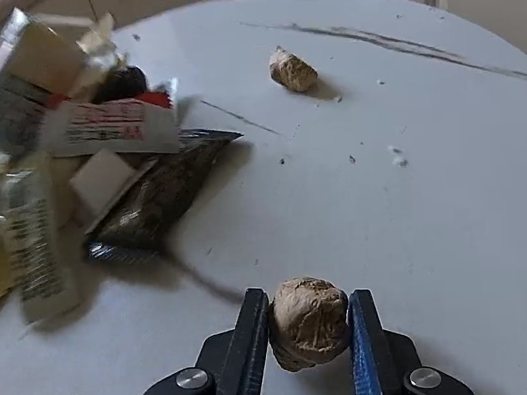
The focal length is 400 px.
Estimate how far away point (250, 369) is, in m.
0.082
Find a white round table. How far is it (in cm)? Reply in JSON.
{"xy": [471, 252], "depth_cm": 14.7}
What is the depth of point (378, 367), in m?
0.080
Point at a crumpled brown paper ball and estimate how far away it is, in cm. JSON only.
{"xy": [310, 323], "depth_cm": 10.7}
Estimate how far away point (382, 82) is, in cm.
24.0
